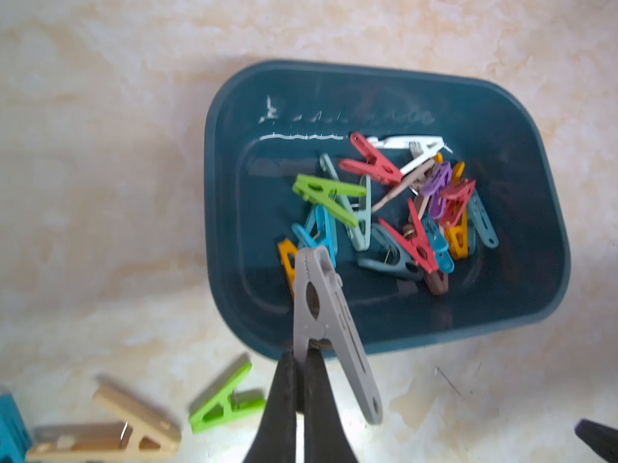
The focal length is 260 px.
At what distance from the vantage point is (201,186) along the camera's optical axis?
19.1 cm

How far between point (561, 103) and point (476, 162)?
0.18 metres

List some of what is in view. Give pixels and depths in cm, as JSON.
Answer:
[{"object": "grey clothespin", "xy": [319, 305], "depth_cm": 8.3}]

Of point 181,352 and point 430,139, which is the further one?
point 430,139

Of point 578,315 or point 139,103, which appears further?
point 578,315

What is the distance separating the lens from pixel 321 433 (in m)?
0.06

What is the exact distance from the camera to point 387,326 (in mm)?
165

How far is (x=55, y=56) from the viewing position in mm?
176

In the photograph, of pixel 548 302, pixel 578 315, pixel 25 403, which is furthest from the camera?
pixel 578 315

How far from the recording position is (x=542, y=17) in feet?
1.12

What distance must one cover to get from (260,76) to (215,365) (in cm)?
17.9

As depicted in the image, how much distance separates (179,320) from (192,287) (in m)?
0.02

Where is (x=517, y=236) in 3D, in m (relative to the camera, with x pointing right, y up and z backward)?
(0.172, -0.003, -0.226)

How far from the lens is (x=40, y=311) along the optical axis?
0.15m

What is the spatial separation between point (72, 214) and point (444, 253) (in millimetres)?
274

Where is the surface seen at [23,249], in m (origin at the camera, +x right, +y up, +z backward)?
(-0.182, -0.011, -0.154)

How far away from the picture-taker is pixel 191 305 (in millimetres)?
178

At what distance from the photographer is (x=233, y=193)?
0.19 meters
